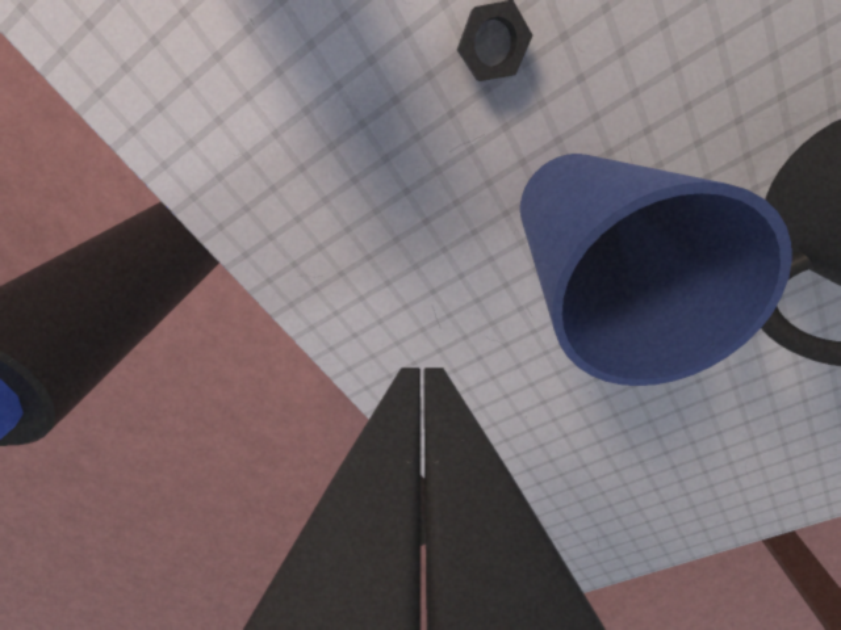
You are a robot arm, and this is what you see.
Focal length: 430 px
**Along the approach axis only, how far from the fingertips to the cup near (x=651, y=267) in inches? Reply in plain English.**
About 2.6 in.

**lateral delta fingertips to the cup near (x=651, y=267)
In inches, please. Reply in plain English.**
Maybe 3.8 in right.

**Determine whether the surface at (x=695, y=166) or the surface at (x=340, y=96) is closer to the gripper's fingertip. Reply in plain English.**
The surface at (x=340, y=96) is nearer.

**I'm trying to aim at the nut — tell me the sideways and up/down shift. In inches, please. Reply in plain English.**
You'd go 1.5 in right and 3.9 in up.

**Does the surface at (x=620, y=106) lie closer than 3 in to the tips of the claw? True or false?**
False

**Determine the axial distance between the fingertips and the nut. In inches, please. Reply in plain English.**
About 3.8 in along the axis.

